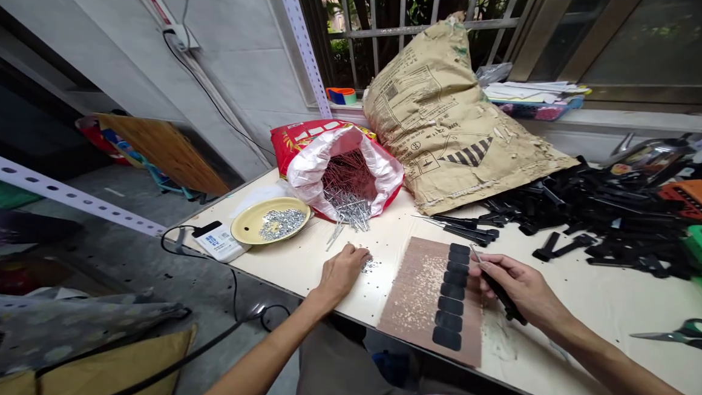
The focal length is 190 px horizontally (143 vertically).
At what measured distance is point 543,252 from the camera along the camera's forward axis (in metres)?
0.339

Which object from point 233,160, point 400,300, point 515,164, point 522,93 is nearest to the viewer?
point 400,300

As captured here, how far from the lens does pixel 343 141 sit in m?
0.470

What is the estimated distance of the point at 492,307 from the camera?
0.295m

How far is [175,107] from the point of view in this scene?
1.025m

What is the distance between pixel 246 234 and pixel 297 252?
0.136 meters

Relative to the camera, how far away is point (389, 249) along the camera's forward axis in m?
0.416

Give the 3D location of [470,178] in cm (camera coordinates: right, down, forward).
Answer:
(28.9, -6.0, 43.0)

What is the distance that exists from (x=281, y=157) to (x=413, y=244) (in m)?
0.488

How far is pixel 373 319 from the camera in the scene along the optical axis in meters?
0.317

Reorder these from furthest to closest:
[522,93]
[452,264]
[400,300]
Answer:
[522,93] → [452,264] → [400,300]

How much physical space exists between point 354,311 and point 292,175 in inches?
13.97

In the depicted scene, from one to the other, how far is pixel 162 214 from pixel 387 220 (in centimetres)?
180.6

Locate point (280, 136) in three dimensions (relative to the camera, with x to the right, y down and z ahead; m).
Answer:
(-0.239, -0.280, 0.700)

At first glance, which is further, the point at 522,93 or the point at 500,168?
the point at 522,93

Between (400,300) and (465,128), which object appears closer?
(400,300)

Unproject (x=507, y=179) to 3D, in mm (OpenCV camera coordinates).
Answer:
(372, -57, 412)

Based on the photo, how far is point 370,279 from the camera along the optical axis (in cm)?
37.0

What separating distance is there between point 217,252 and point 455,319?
48.8 cm

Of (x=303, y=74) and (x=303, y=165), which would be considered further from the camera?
(x=303, y=74)

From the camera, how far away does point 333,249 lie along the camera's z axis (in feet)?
1.436

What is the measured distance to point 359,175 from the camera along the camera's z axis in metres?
0.652

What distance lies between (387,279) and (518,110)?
2.403 feet
